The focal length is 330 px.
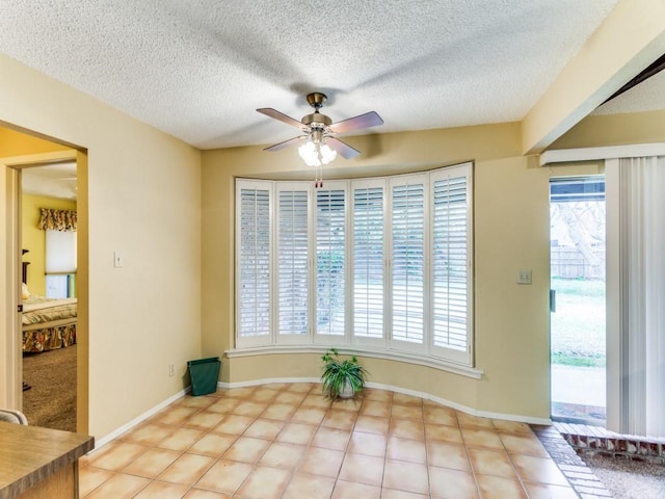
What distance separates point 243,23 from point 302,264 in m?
2.38

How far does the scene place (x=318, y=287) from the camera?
362 centimetres

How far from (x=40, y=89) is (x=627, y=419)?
15.4 feet

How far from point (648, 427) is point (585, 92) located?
98.4 inches

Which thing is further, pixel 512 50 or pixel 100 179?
pixel 100 179

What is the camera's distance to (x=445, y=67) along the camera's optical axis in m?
2.02

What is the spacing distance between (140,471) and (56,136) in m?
2.26

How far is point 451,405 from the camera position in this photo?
9.87 ft

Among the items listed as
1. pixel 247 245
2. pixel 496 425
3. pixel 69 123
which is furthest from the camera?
pixel 247 245

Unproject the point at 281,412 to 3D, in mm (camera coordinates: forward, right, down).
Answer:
(2934, -461, 1459)

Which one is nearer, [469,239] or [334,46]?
[334,46]

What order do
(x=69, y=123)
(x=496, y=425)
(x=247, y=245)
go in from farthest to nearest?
(x=247, y=245), (x=496, y=425), (x=69, y=123)

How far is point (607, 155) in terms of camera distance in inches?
99.6

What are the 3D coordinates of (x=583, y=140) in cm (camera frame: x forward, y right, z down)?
(266, 204, -88)

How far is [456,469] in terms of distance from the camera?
214 cm

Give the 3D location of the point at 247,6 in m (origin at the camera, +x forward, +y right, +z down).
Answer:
(1.53, -0.40, -1.13)

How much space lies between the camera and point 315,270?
3.62 metres

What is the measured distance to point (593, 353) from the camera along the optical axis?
8.93 feet

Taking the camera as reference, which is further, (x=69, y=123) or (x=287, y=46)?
(x=69, y=123)

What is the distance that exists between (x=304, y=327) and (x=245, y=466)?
1.58m

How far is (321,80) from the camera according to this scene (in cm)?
216

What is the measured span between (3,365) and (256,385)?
2.10 m

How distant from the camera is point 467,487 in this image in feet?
6.51
